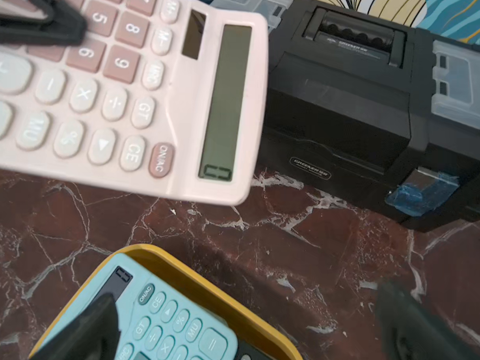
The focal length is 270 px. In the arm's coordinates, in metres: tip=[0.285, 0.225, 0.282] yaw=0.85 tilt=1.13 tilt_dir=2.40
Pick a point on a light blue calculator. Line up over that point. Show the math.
Light blue calculator: at (177, 345)
Going straight down, the gripper lands at: (236, 337)
Gap right in the image ≈ -0.051 m
Gap up in the image ≈ -0.006 m
Image right, in the arm's axes = (cos(yaw), sin(yaw)) = (cos(0.85), sin(0.85)) = (0.660, 0.751)
Image up, in the arm's axes = (-sin(yaw), cos(yaw)) = (-0.751, 0.660)
Move = gap right × image right + gap up × image up = -0.051 × (0.660, 0.751) + (-0.006) × (-0.751, 0.660) = (-0.029, -0.042) m
Goal = tip + move = (0.285, 0.225) + (-0.029, -0.042) = (0.256, 0.183) m
Length of the move = √((-0.029)² + (-0.042)²) = 0.051 m
Lined up before the move (within 0.02 m)? 0.051 ≥ 0.02, so no
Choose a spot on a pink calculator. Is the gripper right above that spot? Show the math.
Pink calculator: at (133, 112)
Going straight down, the gripper lands at: (236, 337)
Gap right in the image ≈ -0.060 m
Gap up in the image ≈ 0.076 m
Image right, in the arm's axes = (cos(yaw), sin(yaw)) = (cos(0.85), sin(0.85)) = (0.660, 0.751)
Image up, in the arm's axes = (-sin(yaw), cos(yaw)) = (-0.751, 0.660)
Move = gap right × image right + gap up × image up = -0.060 × (0.660, 0.751) + 0.076 × (-0.751, 0.660) = (-0.097, 0.005) m
Goal = tip + move = (0.285, 0.225) + (-0.097, 0.005) = (0.188, 0.230) m
Length of the move = √((-0.097)² + 0.005²) = 0.097 m
Lined up (within 0.02 m)? 0.097 ≥ 0.02, so no
